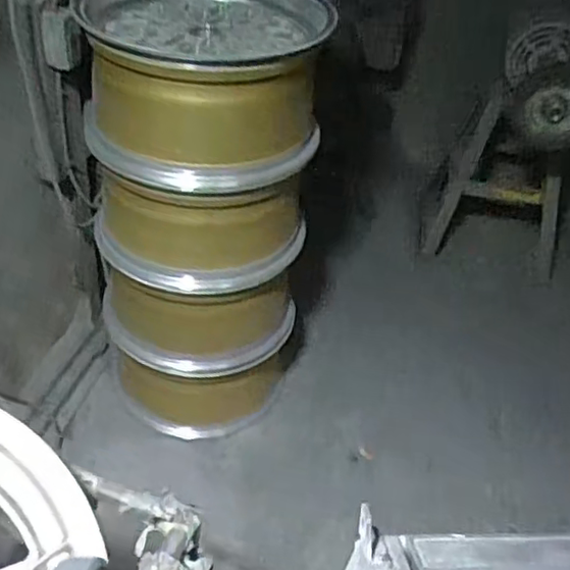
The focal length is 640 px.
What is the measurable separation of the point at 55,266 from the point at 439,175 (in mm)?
1261

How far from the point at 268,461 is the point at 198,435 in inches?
7.85

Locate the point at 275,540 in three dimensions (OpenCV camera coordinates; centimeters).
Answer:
(-2.4, 65.2, 165.2)

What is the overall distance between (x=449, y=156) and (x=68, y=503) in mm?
1798

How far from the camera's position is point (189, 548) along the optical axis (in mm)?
578

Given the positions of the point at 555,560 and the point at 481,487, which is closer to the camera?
the point at 555,560

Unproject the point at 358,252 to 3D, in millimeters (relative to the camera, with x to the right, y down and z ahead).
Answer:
(232, -104, 2057)

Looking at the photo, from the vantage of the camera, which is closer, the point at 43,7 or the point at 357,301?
the point at 43,7

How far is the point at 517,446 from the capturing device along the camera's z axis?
2.27 metres

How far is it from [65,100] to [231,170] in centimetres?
46.1

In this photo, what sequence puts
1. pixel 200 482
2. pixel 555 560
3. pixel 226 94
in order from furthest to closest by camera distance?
pixel 200 482 > pixel 226 94 > pixel 555 560

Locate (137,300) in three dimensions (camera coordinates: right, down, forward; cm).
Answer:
(-34.1, 3.5, 146.9)

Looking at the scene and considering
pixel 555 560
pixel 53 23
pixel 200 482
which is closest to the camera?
pixel 555 560

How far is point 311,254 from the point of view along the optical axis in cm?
182.2

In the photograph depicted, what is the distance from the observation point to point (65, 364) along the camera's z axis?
166.2 cm

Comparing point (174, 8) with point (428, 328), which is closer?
point (174, 8)

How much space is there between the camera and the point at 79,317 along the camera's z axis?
1.71 meters

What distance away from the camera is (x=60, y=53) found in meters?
1.27

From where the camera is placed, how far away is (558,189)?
2.27 meters

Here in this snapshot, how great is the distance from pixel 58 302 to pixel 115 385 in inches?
10.96

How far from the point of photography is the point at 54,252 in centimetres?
158.5

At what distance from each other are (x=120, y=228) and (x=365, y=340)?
3.171 feet

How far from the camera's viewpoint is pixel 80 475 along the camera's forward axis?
1.980 ft
